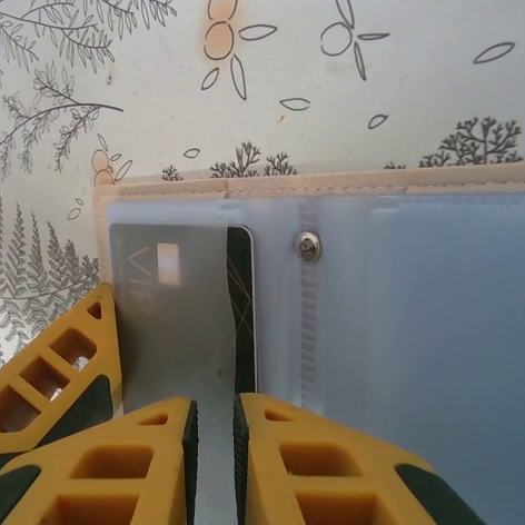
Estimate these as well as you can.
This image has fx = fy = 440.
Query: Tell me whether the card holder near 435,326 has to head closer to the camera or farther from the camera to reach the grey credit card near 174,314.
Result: farther
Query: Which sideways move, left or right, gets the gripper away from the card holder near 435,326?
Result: left
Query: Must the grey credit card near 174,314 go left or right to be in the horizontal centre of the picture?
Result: right
